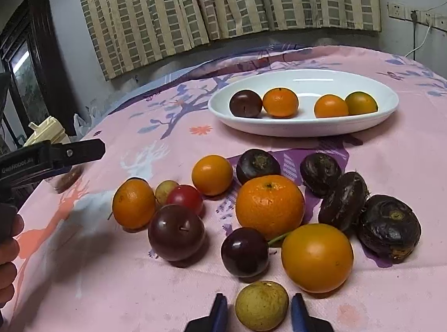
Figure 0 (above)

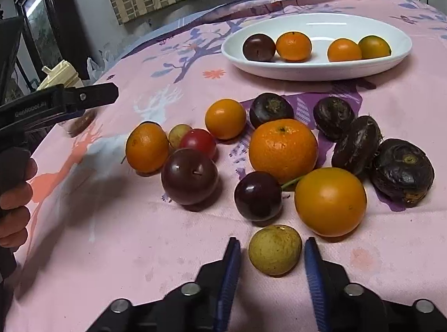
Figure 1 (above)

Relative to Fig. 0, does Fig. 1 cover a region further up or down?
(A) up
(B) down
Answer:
B
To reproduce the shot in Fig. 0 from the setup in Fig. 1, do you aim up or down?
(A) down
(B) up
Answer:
B
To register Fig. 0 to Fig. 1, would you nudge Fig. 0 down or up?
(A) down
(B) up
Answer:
B
